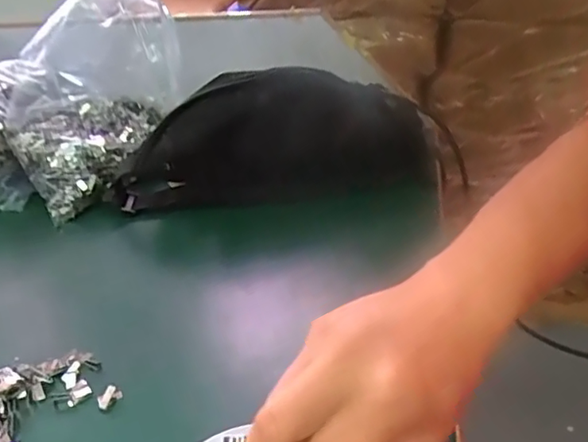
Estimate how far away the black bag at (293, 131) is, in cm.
51.8
